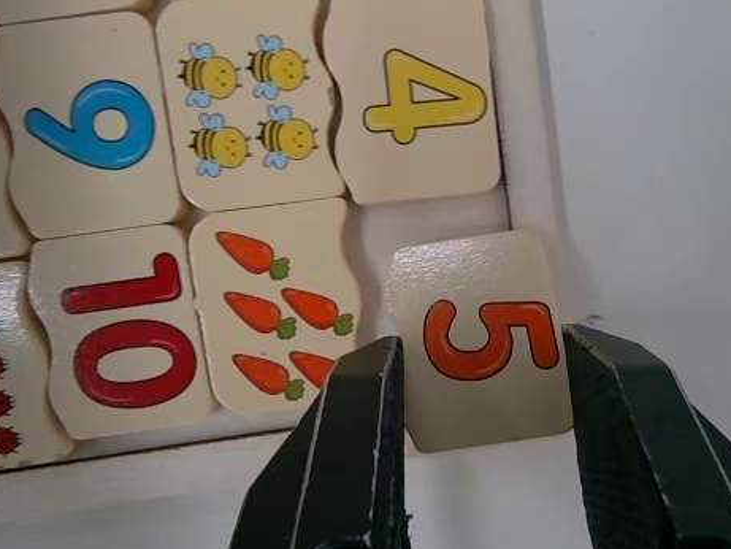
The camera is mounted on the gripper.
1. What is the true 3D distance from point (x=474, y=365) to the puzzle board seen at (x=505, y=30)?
Roughly 5.8 cm in a straight line.
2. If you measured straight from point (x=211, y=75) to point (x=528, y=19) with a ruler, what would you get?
roughly 5.6 cm
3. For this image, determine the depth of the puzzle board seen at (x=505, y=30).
That's 10.6 cm.
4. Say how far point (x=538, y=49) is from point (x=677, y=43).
2.7 cm or so.
